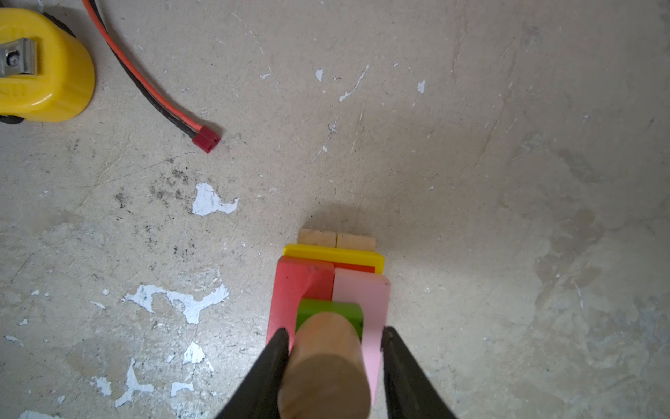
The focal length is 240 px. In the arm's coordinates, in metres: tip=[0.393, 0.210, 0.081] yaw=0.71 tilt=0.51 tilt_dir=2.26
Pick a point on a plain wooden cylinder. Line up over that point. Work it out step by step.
Plain wooden cylinder: at (324, 390)
Where the gripper would land: (331, 342)
Gap right in the picture ~ -0.003 m
Gap up in the picture ~ -0.003 m
Picture right, in the arm's axes = (cos(yaw), sin(yaw)) = (cos(0.71), sin(0.71)) = (0.758, 0.652)
Picture up, in the arm's axes = (-sin(yaw), cos(yaw)) = (-0.652, 0.758)
Move = gap right * picture right + gap up * picture up = -0.003 * (0.758, 0.652) + (-0.003) * (-0.652, 0.758) = (0.000, -0.004) m
New position = tip + move = (0.393, 0.210) + (0.000, -0.004) = (0.393, 0.206) m
Distance to move = sqrt(0.000**2 + (-0.004)**2) = 0.004 m
Lined up before the move (within 0.02 m)? 0.004 < 0.02, so yes
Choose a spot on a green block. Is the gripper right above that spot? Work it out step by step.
Green block: at (310, 306)
Where the gripper would land: (331, 342)
Gap right in the picture ~ -0.009 m
Gap up in the picture ~ 0.009 m
Picture right, in the arm's axes = (cos(yaw), sin(yaw)) = (cos(0.71), sin(0.71)) = (0.758, 0.652)
Picture up, in the arm's axes = (-sin(yaw), cos(yaw)) = (-0.652, 0.758)
Move = gap right * picture right + gap up * picture up = -0.009 * (0.758, 0.652) + 0.009 * (-0.652, 0.758) = (-0.013, 0.001) m
New position = tip + move = (0.393, 0.210) + (-0.013, 0.001) = (0.380, 0.211) m
Distance to move = sqrt((-0.013)**2 + 0.001**2) = 0.013 m
Lined up (within 0.02 m)? 0.013 < 0.02, so yes
